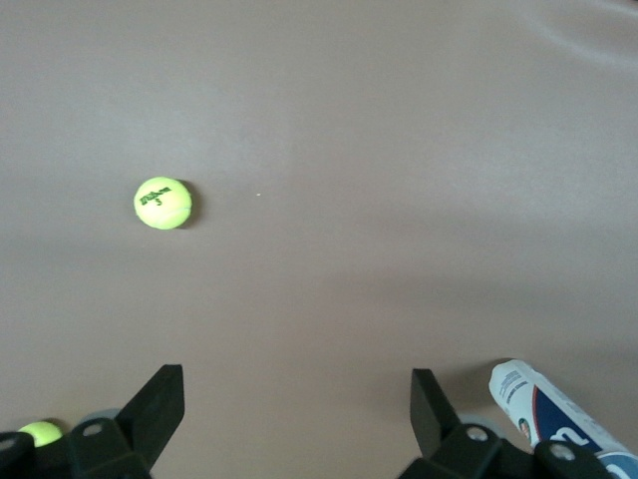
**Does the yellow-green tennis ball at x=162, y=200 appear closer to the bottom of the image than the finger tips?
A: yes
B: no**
B: no

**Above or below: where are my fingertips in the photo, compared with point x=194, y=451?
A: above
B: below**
A: above

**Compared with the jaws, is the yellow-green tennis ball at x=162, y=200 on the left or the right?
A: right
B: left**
B: left

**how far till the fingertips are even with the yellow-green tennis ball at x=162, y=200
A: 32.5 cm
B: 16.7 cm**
A: 32.5 cm

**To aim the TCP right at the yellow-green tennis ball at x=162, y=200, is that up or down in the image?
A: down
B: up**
B: up

